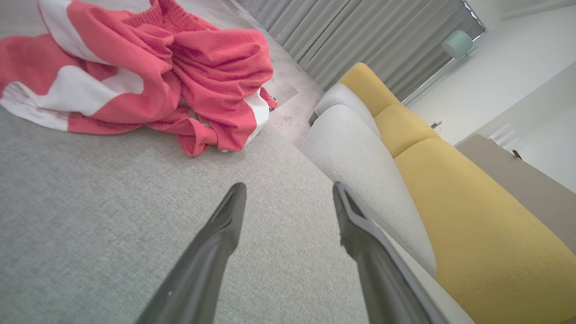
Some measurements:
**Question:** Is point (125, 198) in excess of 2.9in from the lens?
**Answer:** Yes

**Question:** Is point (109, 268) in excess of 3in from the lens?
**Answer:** Yes

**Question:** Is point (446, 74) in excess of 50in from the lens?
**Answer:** Yes

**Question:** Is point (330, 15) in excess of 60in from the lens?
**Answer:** Yes

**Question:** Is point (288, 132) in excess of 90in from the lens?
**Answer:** No

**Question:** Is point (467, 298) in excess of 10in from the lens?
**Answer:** Yes

